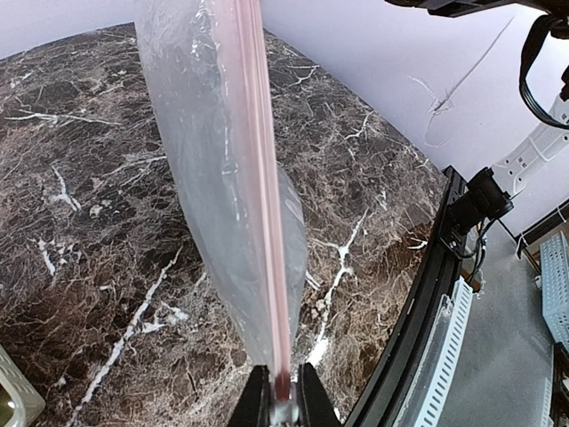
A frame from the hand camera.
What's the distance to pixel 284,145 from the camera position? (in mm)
Around 446 mm.
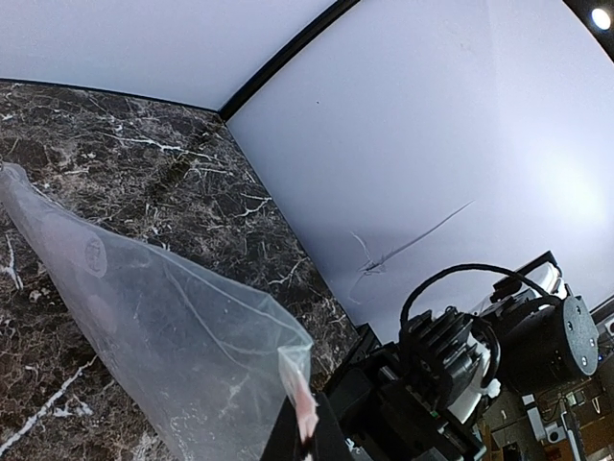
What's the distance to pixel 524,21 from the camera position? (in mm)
Around 552 mm.
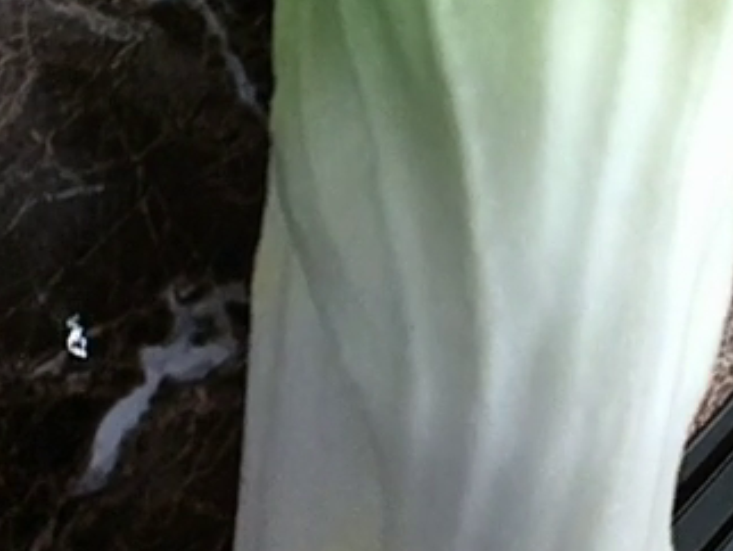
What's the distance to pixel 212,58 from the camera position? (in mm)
Around 88 mm.
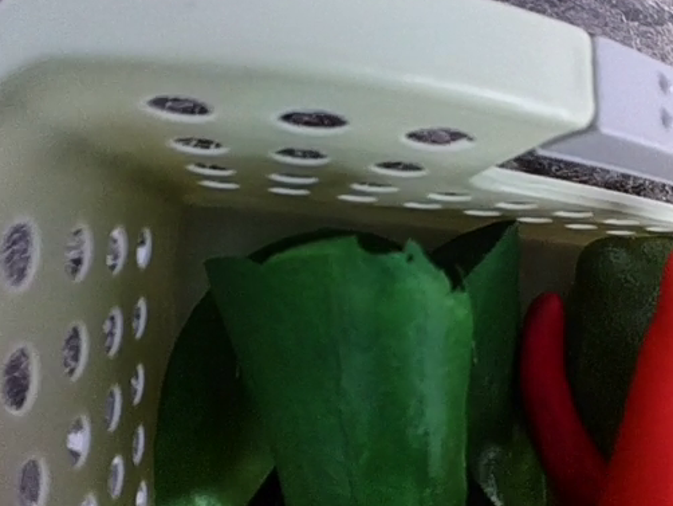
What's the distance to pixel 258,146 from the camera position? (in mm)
Around 61 mm.
